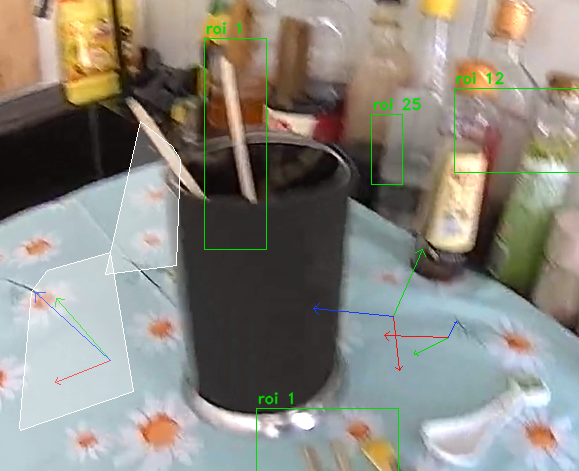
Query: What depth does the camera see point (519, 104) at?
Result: 429 mm.
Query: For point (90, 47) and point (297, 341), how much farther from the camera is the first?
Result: 654 mm.
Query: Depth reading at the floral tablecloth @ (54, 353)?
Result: 413 mm.
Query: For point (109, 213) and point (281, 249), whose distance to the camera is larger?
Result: Point (109, 213).
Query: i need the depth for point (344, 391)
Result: 375 mm.
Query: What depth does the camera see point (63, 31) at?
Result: 956 mm.
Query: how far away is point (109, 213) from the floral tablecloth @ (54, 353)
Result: 230 mm.
